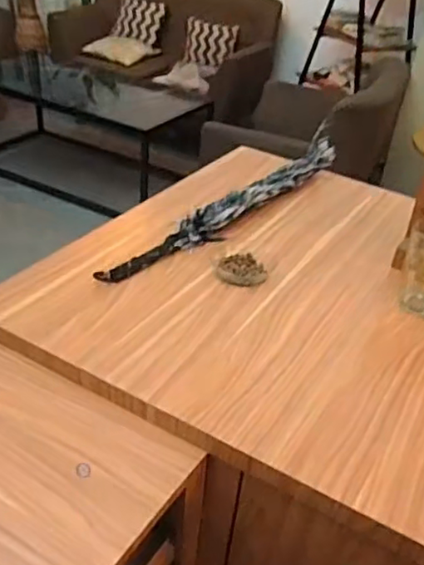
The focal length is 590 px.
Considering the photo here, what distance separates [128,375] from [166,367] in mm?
51

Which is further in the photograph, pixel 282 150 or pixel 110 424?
pixel 282 150

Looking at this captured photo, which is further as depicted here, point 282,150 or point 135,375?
point 282,150

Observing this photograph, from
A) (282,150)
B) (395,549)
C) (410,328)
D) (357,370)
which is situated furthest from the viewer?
(282,150)

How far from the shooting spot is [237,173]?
4.184ft

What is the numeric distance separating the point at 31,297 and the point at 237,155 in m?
0.672

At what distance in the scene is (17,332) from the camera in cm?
77.0

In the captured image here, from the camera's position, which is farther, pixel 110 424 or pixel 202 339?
pixel 202 339

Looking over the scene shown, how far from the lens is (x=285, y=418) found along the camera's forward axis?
2.226 feet

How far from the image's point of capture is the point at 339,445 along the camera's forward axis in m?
0.649

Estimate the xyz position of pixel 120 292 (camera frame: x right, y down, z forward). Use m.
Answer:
(-0.135, 0.017, 0.868)

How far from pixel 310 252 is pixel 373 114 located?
4.985 ft

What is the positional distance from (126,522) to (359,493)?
0.244 metres

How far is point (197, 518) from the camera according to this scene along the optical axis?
733 mm

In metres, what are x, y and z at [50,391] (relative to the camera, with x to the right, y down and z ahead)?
(-0.198, 0.136, 0.712)

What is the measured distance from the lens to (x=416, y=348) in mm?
807

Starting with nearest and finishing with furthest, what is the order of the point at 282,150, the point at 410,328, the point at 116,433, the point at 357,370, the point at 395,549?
the point at 395,549, the point at 116,433, the point at 357,370, the point at 410,328, the point at 282,150

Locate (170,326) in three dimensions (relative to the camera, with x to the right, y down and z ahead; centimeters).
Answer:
(-5.7, 6.3, 79.9)

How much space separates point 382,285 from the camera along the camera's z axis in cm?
95.2

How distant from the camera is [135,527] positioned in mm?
572

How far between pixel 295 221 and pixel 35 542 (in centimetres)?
69.5

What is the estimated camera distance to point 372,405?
0.709 meters

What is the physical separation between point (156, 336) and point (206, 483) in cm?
20.4
